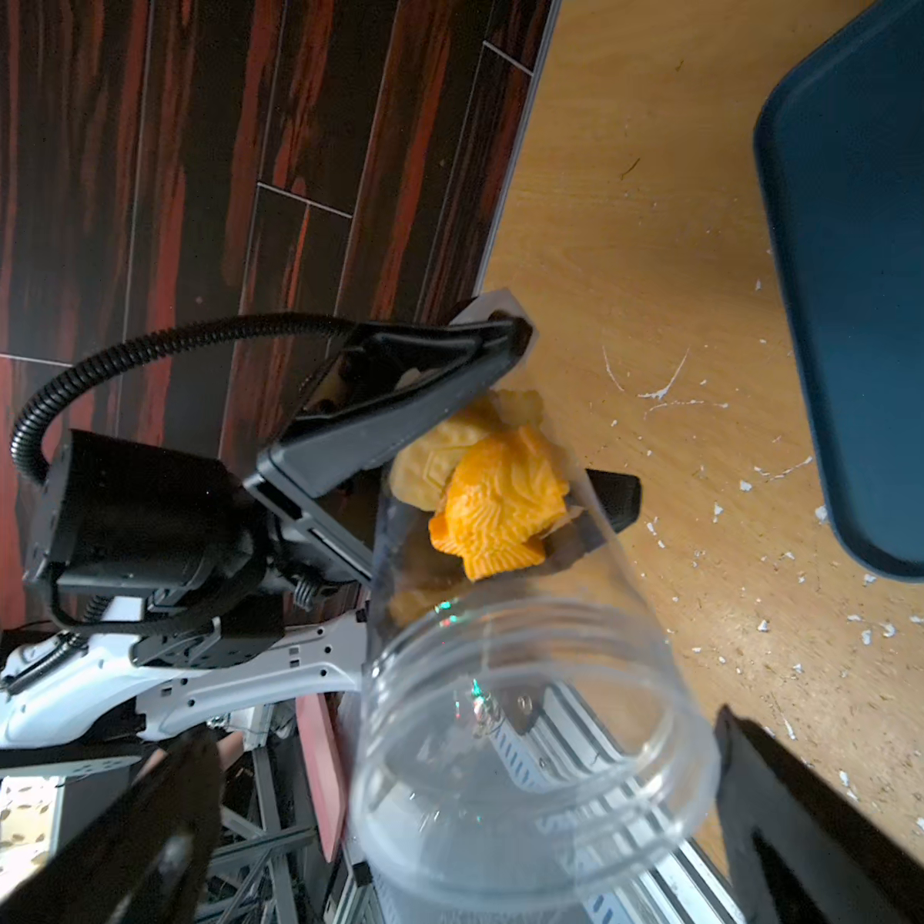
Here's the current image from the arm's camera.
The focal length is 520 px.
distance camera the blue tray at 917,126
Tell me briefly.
Around 287 millimetres.
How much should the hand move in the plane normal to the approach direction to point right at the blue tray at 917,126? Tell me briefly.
Shift 251 millimetres right and 114 millimetres up.
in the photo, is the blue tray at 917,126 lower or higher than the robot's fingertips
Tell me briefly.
The blue tray at 917,126 is higher in the photo.
